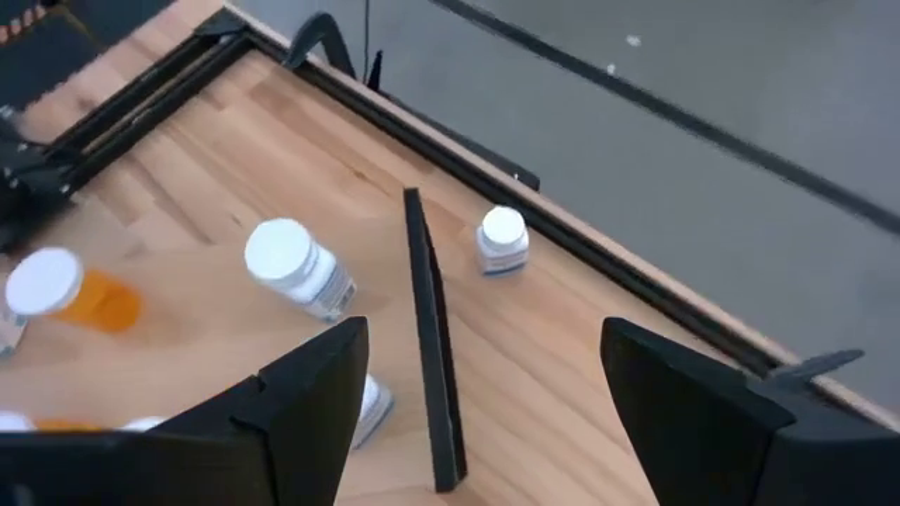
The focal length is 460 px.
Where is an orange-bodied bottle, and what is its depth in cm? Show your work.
Location: (61, 290)
Edge pixels: (69, 320), (80, 261)
Span in pixels = sqrt((80 - 69)**2 + (320 - 261)**2) = 60 px
Actual span ~ 4.0 cm
Distance = focal length * actual span / span in pixels = 460 * 4.0 / 60 = 30.7 cm
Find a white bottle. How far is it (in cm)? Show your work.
Location: (288, 262)
Edge pixels: (284, 294), (316, 242)
Span in pixels = sqrt((316 - 284)**2 + (294 - 242)**2) = 61 px
Actual span ~ 3.6 cm
Distance = focal length * actual span / span in pixels = 460 * 3.6 / 61 = 27.1 cm
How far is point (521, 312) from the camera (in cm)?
47.4
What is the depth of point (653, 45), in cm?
169.7
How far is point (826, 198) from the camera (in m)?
1.39
